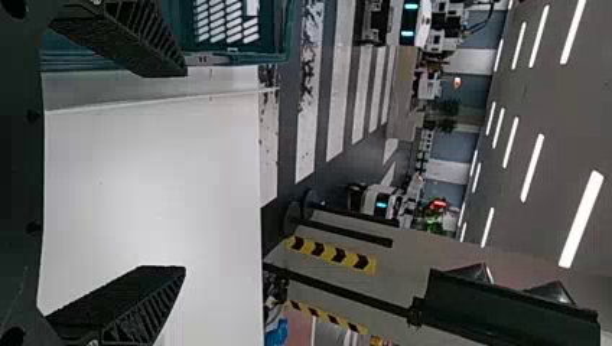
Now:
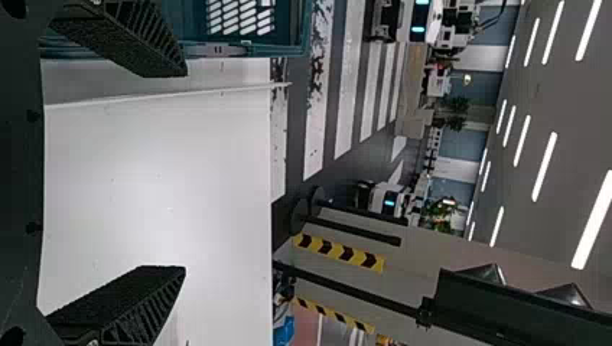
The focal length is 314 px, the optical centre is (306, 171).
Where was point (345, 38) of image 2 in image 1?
[336, 42]
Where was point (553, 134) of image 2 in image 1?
[540, 136]
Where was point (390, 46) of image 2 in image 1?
[380, 50]
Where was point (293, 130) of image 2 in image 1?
[285, 133]
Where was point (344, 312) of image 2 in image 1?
[336, 313]
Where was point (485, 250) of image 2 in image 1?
[475, 250]
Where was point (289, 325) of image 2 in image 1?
[282, 327]
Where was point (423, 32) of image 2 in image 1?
[413, 36]
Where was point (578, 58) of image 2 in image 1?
[562, 62]
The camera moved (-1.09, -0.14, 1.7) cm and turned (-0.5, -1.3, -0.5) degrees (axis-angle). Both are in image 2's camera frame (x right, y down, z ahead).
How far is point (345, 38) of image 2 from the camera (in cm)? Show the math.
Match in image 1: (336, 42)
Lens distortion: small
With the camera's turn undone = (336, 42) rotated by (0.5, 1.3, 0.5) degrees = (344, 39)
Shift in x = 344 - 345 = -1 px, too small to triangulate
Depth by eye ~ 299.1 cm
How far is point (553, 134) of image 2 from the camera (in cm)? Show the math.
Match in image 1: (540, 136)
Lens distortion: small
With the camera's turn undone = (540, 136) rotated by (0.5, 1.3, 0.5) degrees = (552, 135)
Shift in x = 552 - 553 = -1 px, too small to triangulate
Depth by eye ~ 520.4 cm
